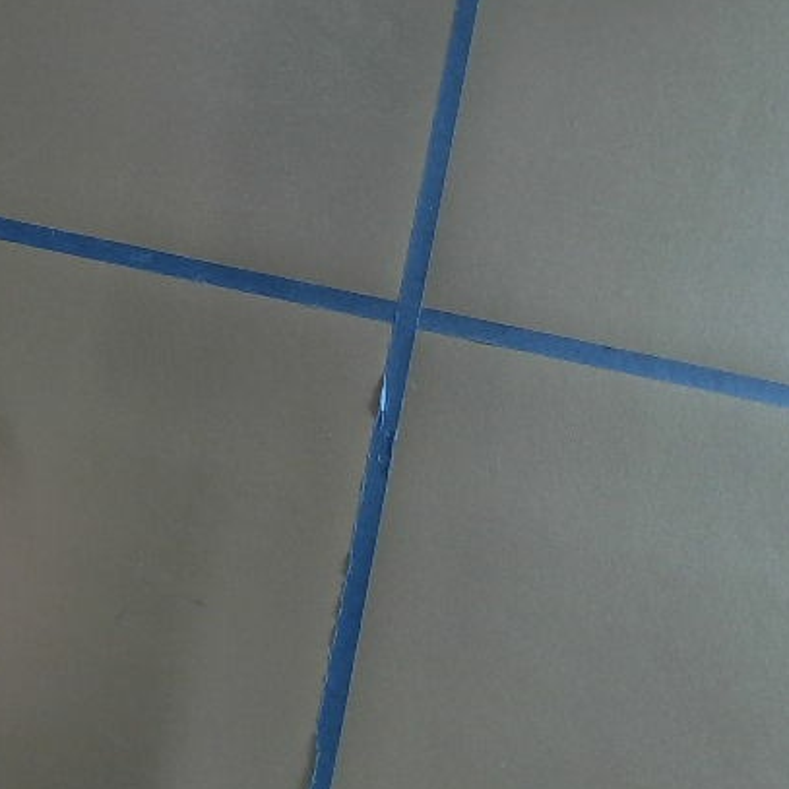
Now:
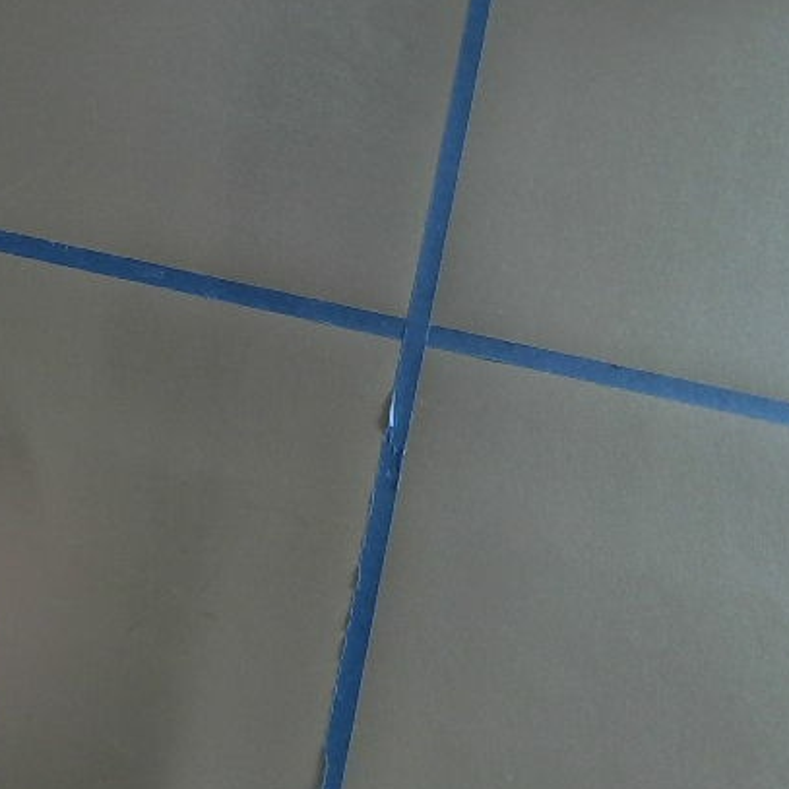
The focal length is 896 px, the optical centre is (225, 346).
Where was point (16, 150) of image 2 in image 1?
[0, 132]
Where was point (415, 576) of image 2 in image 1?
[407, 562]
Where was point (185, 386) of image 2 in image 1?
[173, 371]
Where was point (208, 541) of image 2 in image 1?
[197, 528]
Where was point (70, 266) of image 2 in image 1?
[56, 250]
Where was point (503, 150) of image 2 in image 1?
[495, 129]
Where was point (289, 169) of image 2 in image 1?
[278, 150]
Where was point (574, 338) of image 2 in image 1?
[568, 320]
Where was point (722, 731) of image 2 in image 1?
[718, 717]
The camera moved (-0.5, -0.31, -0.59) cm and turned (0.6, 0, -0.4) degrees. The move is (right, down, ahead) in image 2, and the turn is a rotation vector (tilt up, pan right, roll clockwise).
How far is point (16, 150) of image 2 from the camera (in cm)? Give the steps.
Same point in image 1: (0, 132)
Lens distortion: small
With the camera's turn undone = (0, 132) rotated by (-0.6, 0, 0.4) degrees = (2, 140)
Parallax in x = 2 − 16 = -14 px
Pixels from centre = 2 − 225 = -223 px
Depth = (focal length × move right − pixels from centre × move ahead) / parallax = (896 × (-0.5) − (-223) × (-0.59)) / (-14) = (-448 − 131.57) / (-14) = -579.57 / (-14) = 41.4 cm
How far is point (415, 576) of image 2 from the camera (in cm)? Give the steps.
Same point in image 1: (407, 562)
Lens distortion: small
With the camera's turn undone = (407, 562) rotated by (-0.6, 0, 0.4) degrees = (406, 573)
Parallax in x = 406 − 415 = -9 px, too small to triangulate
Depth ≈ 38.3 cm
